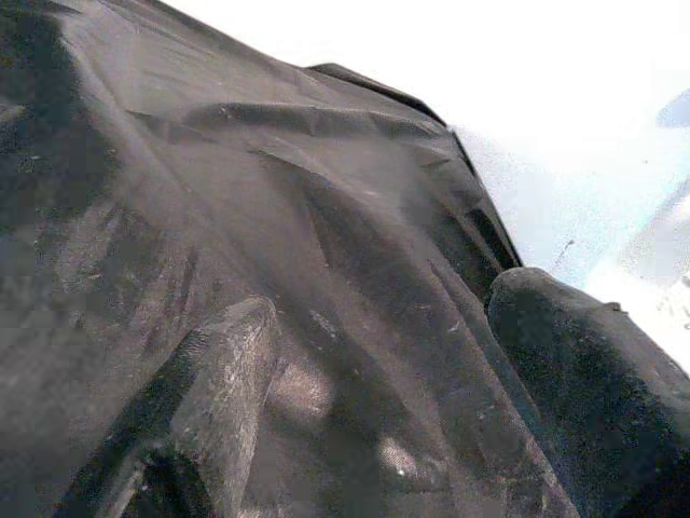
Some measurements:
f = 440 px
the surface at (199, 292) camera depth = 0.13 m
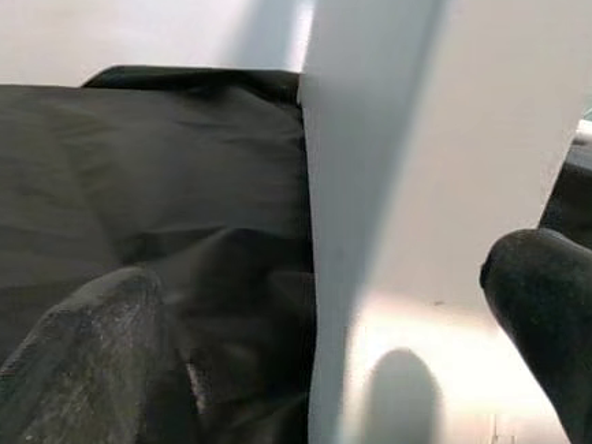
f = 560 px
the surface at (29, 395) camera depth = 0.06 m
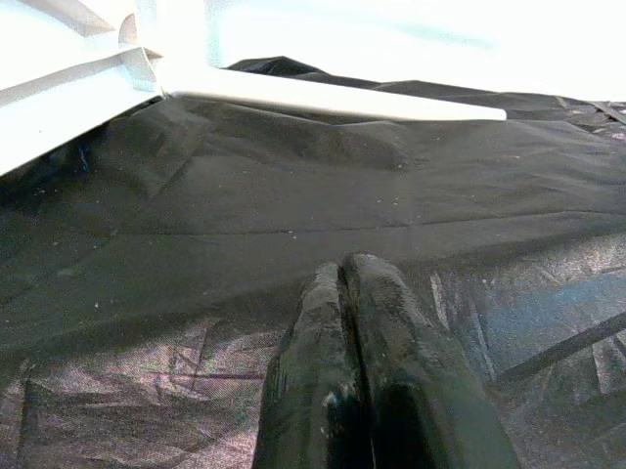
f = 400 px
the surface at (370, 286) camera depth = 0.07 m
